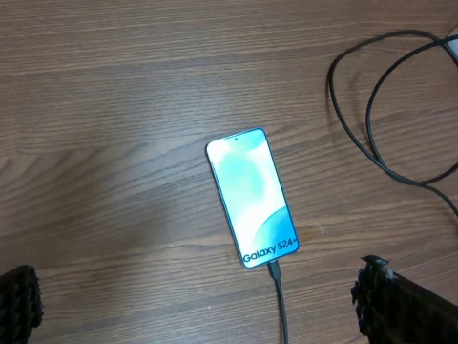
how far do the fingers have to go forward to get to the phone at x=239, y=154
Options: 10.6in | 15.4in
10.6in
State the lateral offset of the phone with respect to the gripper tips.
Options: 2.4in left | 2.4in right
2.4in right
